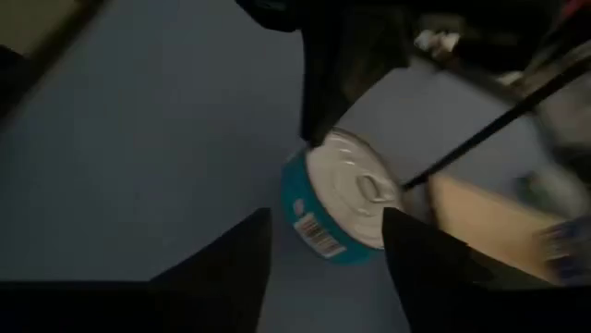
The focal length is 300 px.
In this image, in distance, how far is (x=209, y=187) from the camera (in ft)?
0.716

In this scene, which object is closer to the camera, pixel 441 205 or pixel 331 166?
pixel 331 166

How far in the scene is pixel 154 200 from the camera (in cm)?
19.6

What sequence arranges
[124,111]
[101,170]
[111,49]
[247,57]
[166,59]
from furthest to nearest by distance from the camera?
[247,57] → [166,59] → [111,49] → [124,111] → [101,170]

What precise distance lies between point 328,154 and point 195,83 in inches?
6.00

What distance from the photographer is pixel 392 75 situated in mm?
431

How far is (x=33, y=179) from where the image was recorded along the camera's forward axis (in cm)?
17.2

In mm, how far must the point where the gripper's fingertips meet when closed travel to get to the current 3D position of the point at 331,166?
67

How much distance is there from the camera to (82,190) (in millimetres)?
180

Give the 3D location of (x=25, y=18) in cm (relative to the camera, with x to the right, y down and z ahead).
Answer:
(-20.3, -11.1, 22.2)

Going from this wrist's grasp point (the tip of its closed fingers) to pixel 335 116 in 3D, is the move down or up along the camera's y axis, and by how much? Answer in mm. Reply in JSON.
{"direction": "up", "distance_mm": 48}

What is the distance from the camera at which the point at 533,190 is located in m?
0.424

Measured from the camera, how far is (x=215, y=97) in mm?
265

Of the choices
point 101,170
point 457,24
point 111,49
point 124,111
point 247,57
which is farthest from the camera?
point 247,57

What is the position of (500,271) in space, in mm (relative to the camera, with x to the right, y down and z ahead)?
(42, 21, 62)

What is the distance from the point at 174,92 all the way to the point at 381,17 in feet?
0.572

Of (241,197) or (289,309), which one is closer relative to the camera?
(289,309)

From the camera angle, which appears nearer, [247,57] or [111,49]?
[111,49]

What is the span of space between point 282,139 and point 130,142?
4.80 inches

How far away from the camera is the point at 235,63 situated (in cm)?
29.8

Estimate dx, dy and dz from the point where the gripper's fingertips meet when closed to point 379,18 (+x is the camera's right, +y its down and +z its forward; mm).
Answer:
(31, -95, 44)

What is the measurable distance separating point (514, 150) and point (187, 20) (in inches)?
20.28

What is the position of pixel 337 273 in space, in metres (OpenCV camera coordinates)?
(0.030, 0.079, 0.228)

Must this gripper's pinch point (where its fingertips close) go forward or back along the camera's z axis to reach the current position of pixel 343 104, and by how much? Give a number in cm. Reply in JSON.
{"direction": "forward", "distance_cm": 6.2}

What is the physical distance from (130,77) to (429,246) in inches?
9.84

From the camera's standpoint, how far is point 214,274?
61 millimetres

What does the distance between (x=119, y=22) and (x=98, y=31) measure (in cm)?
2.2
